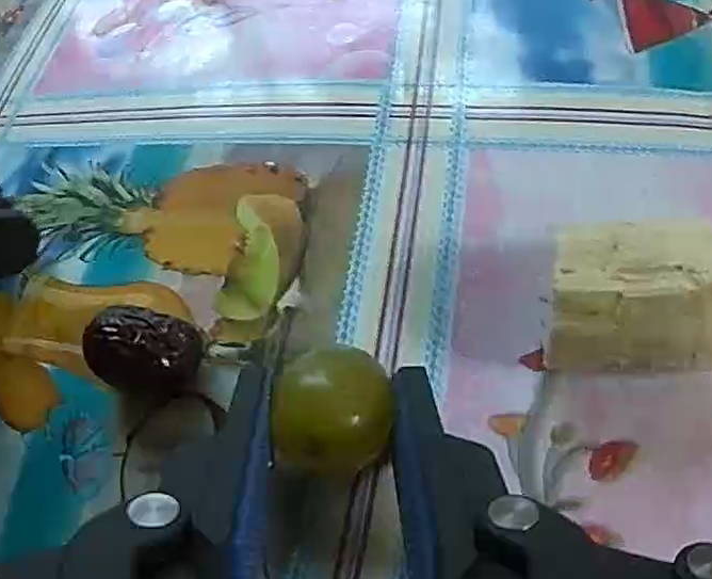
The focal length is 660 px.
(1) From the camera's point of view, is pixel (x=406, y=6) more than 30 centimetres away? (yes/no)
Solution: no
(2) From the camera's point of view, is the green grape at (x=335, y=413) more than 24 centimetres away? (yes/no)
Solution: no
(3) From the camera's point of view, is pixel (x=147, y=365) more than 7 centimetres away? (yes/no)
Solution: yes
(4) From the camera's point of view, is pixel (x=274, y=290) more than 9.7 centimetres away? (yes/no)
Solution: yes
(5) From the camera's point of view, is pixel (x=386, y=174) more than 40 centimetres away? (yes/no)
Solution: no
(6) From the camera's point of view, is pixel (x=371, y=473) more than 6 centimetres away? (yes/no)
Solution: yes
